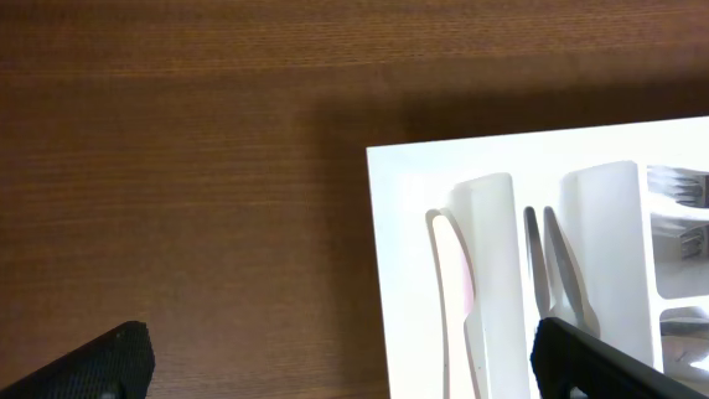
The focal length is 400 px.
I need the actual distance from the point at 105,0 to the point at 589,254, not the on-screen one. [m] 0.408
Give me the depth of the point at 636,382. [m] 0.065
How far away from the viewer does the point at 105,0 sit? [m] 0.292
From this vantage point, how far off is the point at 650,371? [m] 0.069
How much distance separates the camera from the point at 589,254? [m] 0.304
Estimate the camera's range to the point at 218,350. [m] 0.298
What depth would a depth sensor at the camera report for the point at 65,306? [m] 0.293
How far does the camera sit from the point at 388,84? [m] 0.302
